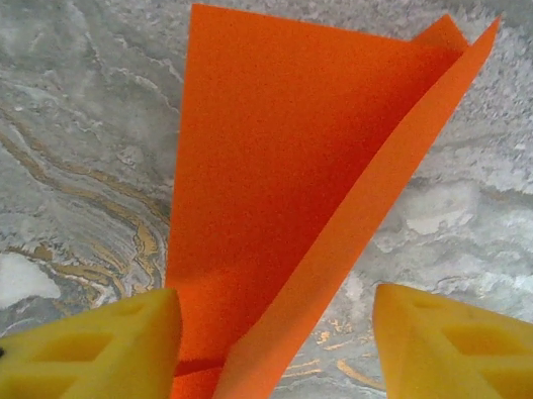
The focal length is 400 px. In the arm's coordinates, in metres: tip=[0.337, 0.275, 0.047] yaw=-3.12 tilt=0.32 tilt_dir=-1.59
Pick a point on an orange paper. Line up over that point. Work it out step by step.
Orange paper: at (309, 121)
Going straight down, the gripper lands at: (277, 267)
Error right in the picture ≈ 0.010 m
Error up in the picture ≈ 0.042 m
Picture right, in the arm's axes = (cos(yaw), sin(yaw)) = (cos(-3.12), sin(-3.12)) = (-1.000, -0.022)
Picture up, in the arm's axes = (-sin(yaw), cos(yaw)) = (0.022, -1.000)
Move = error right · picture right + error up · picture up = 0.010 · (-1.000, -0.022) + 0.042 · (0.022, -1.000) = (-0.009, -0.042) m
Goal = tip + move = (0.337, 0.275) + (-0.009, -0.042) = (0.328, 0.233) m
Distance to move = √((-0.009)² + (-0.042)²) = 0.043 m
Lined up before the move (within 0.02 m)? 0.043 ≥ 0.02, so no
